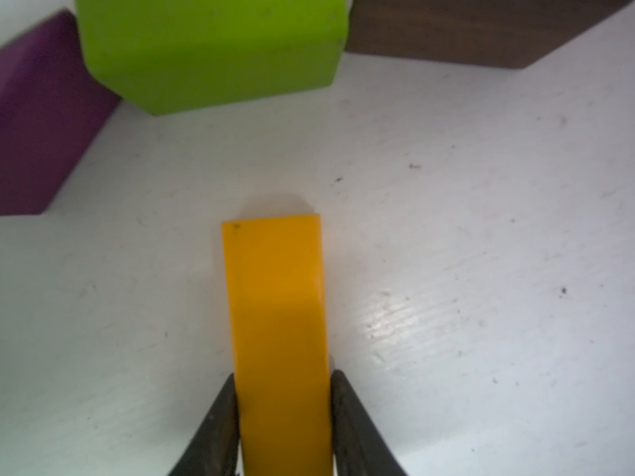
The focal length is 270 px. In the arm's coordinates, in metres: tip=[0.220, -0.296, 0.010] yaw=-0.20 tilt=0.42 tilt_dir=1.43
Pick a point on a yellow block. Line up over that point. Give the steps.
Yellow block: at (278, 314)
Going straight down, the gripper lands at: (287, 385)
Gap right in the picture ≈ -0.002 m
Gap up in the picture ≈ 0.030 m
Picture right, in the arm's axes = (cos(yaw), sin(yaw)) = (cos(-0.20), sin(-0.20)) = (0.980, -0.199)
Picture up, in the arm's axes = (-sin(yaw), cos(yaw)) = (0.199, 0.980)
Move = gap right * picture right + gap up * picture up = -0.002 * (0.980, -0.199) + 0.030 * (0.199, 0.980) = (0.004, 0.030) m
New position = tip + move = (0.220, -0.296) + (0.004, 0.030) = (0.224, -0.266) m
Length of the move = sqrt(0.004^2 + 0.030^2) = 0.030 m
Lined up before the move (within 0.02 m)? 0.030 >= 0.02, so no
